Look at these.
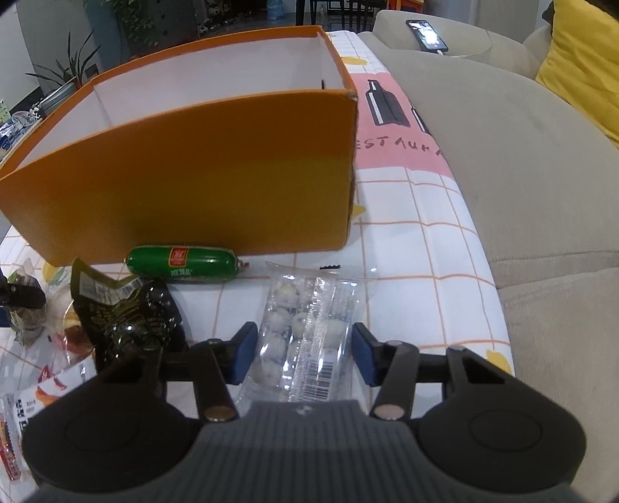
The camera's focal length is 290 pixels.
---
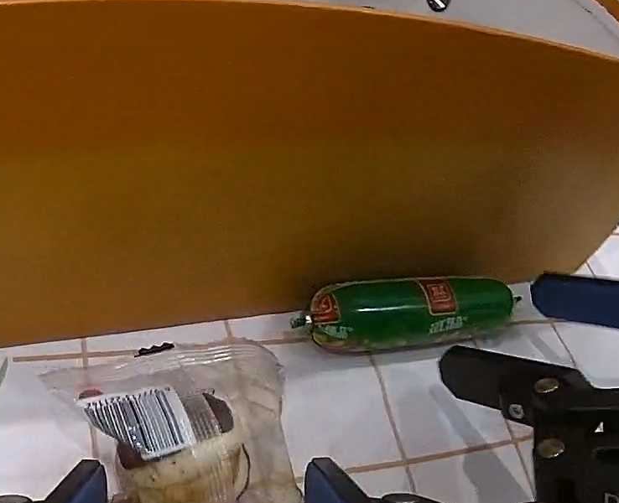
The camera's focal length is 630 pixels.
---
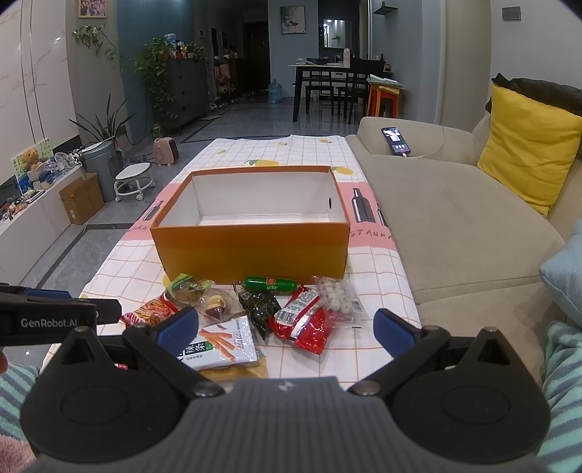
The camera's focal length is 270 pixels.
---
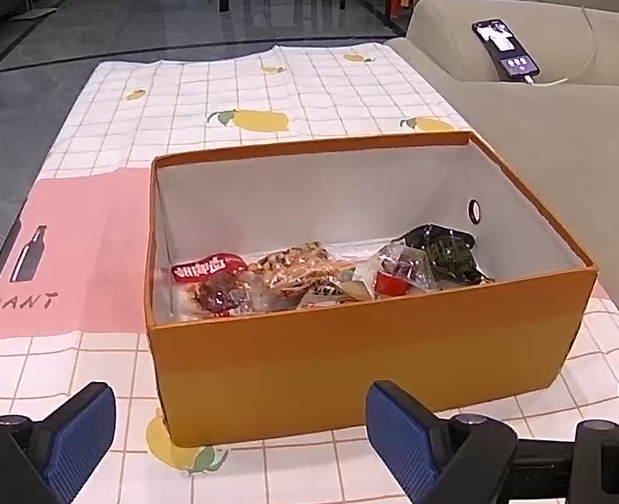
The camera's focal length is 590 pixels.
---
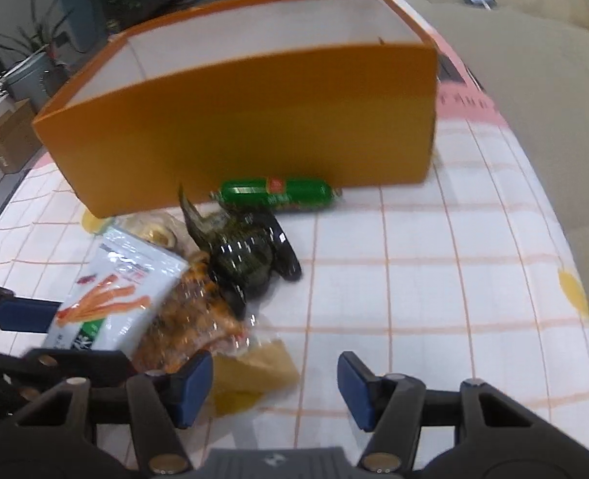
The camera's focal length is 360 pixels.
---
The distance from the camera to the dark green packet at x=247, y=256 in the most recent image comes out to 0.208 metres.
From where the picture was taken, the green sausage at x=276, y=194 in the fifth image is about 0.254 metres away.
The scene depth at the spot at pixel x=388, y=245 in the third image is 0.509 metres.
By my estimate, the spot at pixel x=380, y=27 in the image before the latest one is 2.840 metres from the camera.
